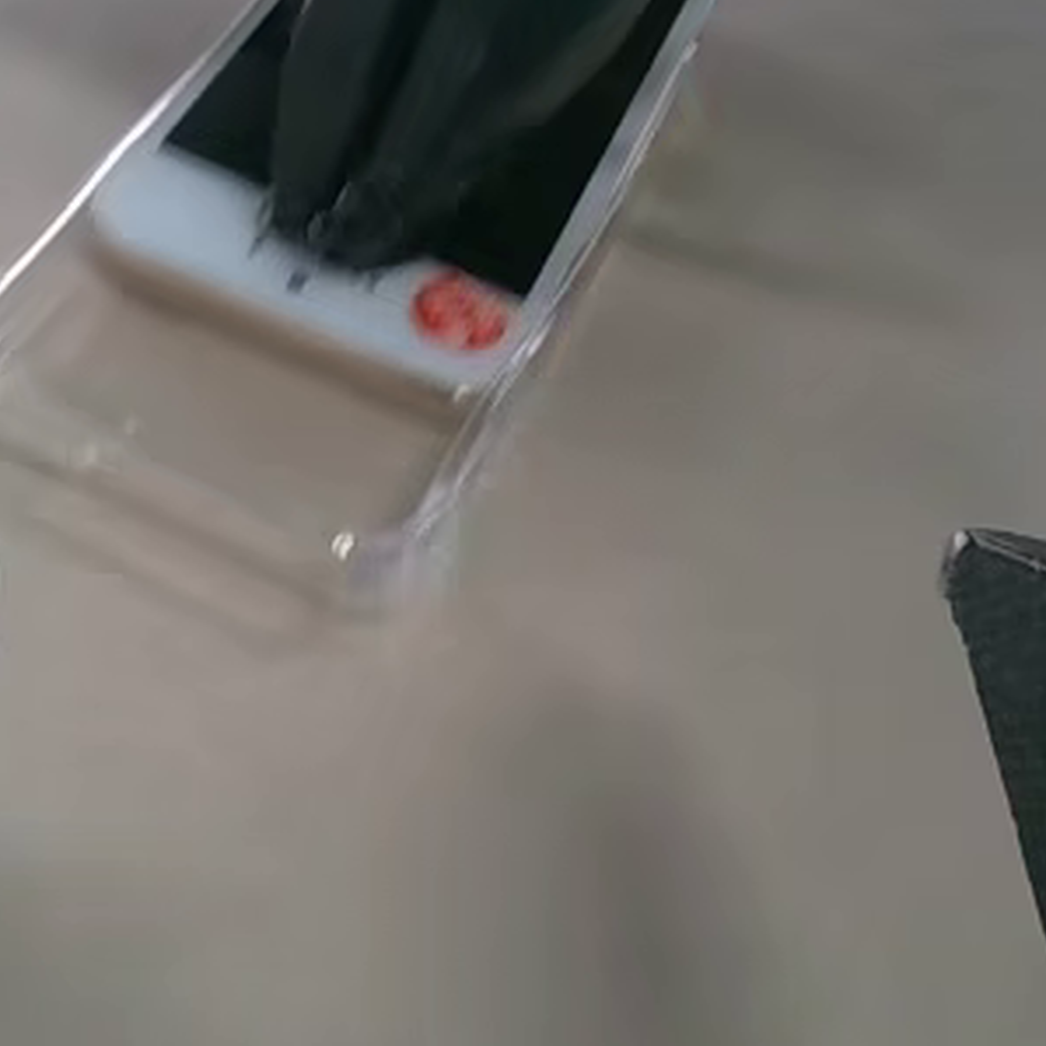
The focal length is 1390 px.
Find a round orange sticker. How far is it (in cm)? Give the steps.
Position in the image: (453, 309)
Edge pixels: (417, 293), (501, 335)
Span in the image = sqrt((501 - 417)^2 + (335 - 293)^2) = 94 px
True span: about 1.1 cm
Depth = focal length * true span / span in the image = 1390 * 1.1 / 94 = 16.3 cm
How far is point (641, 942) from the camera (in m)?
0.117
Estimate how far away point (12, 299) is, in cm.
15.9
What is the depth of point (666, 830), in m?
0.125
